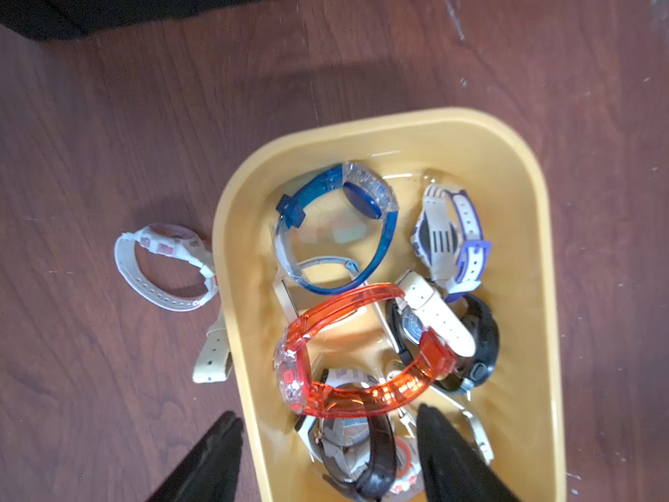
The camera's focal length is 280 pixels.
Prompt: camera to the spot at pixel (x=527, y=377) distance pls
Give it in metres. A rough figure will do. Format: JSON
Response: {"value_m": 0.17}

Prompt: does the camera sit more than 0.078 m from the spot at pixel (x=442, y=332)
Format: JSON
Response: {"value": true}

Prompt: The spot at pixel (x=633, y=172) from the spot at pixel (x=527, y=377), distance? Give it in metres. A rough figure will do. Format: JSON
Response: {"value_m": 0.17}

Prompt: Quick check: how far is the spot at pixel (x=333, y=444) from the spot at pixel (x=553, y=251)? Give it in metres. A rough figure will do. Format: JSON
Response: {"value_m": 0.21}

